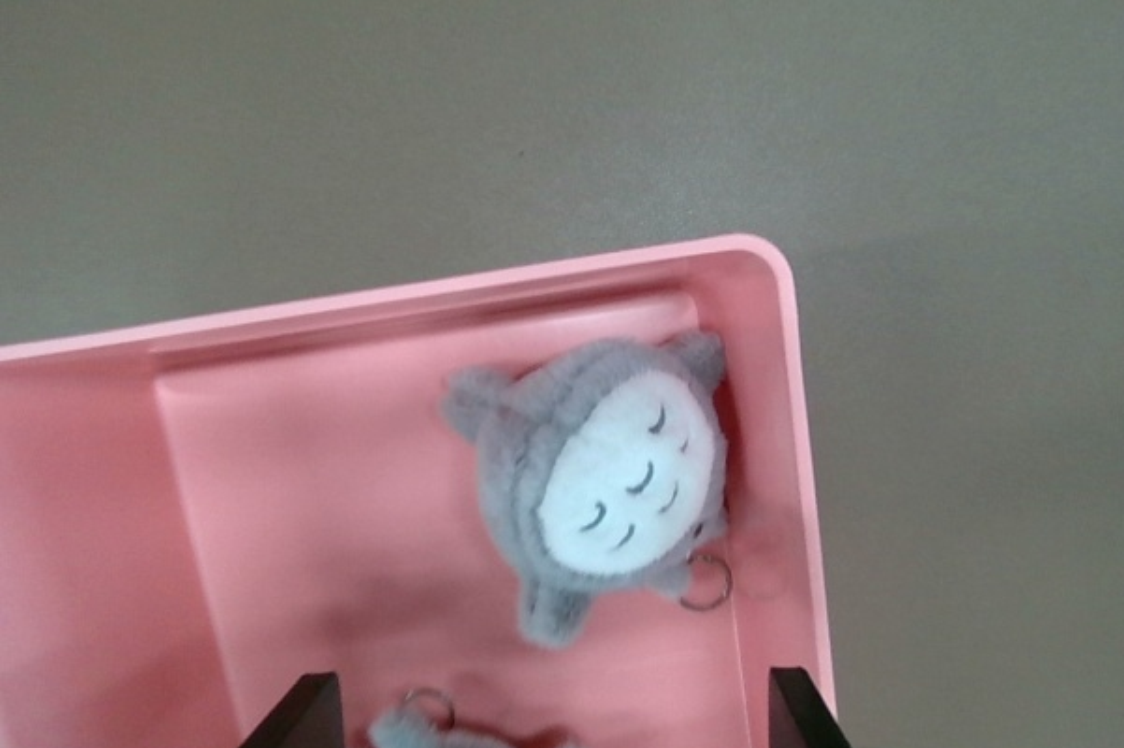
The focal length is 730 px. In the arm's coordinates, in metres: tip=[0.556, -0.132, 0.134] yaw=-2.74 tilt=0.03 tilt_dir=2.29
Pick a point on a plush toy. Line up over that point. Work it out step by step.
Plush toy: pixel (601, 445)
Where the gripper would land: (564, 573)
Gap right in the picture ≈ 0.012 m
Gap up in the picture ≈ 0.042 m
Picture right, in the arm's axes = (cos(yaw), sin(yaw)) = (cos(-2.74), sin(-2.74)) = (-0.920, -0.391)
Picture up, in the arm's axes = (-sin(yaw), cos(yaw)) = (0.391, -0.920)
Move = gap right * picture right + gap up * picture up = 0.012 * (-0.920, -0.391) + 0.042 * (0.391, -0.920) = (0.005, -0.043) m
New position = tip + move = (0.556, -0.132) + (0.005, -0.043) = (0.561, -0.175) m
Distance to move = sqrt(0.005^2 + (-0.043)^2) = 0.043 m
Lined up before the move (within 0.02 m)? 0.043 >= 0.02, so no
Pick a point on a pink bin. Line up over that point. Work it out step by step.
Pink bin: pixel (238, 509)
Where the gripper would land: (564, 573)
Gap right in the picture ≈ -0.136 m
Gap up in the picture ≈ 0.005 m
Picture right, in the arm's axes = (cos(yaw), sin(yaw)) = (cos(-2.74), sin(-2.74)) = (-0.920, -0.391)
Picture up, in the arm's axes = (-sin(yaw), cos(yaw)) = (0.391, -0.920)
Move = gap right * picture right + gap up * picture up = -0.136 * (-0.920, -0.391) + 0.005 * (0.391, -0.920) = (0.127, 0.049) m
New position = tip + move = (0.556, -0.132) + (0.127, 0.049) = (0.683, -0.083) m
Distance to move = sqrt(0.127^2 + 0.049^2) = 0.136 m
Lined up before the move (within 0.02 m)? 0.136 >= 0.02, so no
